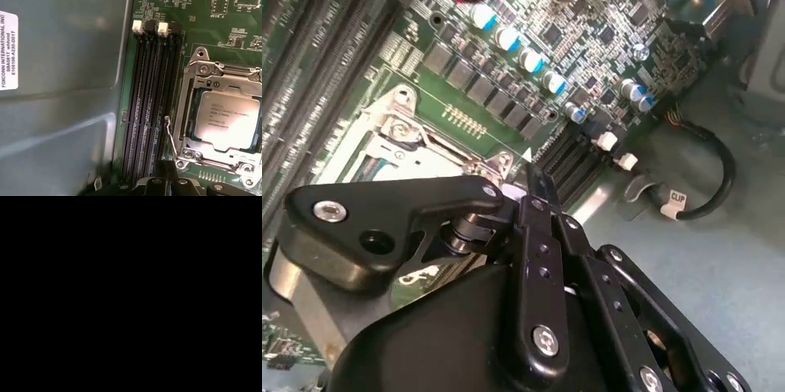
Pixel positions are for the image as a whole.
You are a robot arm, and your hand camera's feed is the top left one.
Operator: Estimate depth: the cpu @ (228, 120). Answer in mm. A rough figure will do. Say it as you would aloud.
Robot: One hundred fifty-five millimetres
Operator: Give me the width of the cpu @ (228, 120), please. Answer in mm. A rough figure will do. Say it as you would aloud.
Robot: Forty-four millimetres
